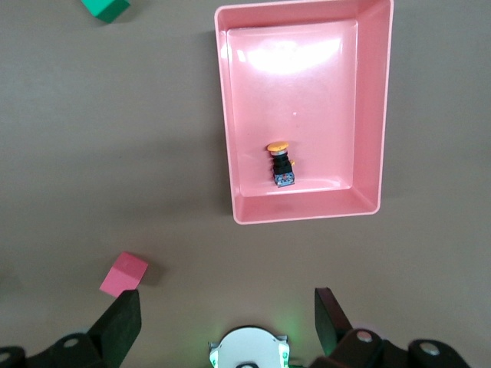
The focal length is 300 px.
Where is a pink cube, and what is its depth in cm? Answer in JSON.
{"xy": [125, 275], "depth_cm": 56.8}
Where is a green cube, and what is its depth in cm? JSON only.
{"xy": [104, 11], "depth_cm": 44.0}
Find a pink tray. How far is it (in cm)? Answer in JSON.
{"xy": [304, 64], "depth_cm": 50.3}
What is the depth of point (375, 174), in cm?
48.2
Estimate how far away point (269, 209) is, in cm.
52.9
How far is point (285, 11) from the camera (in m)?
0.420
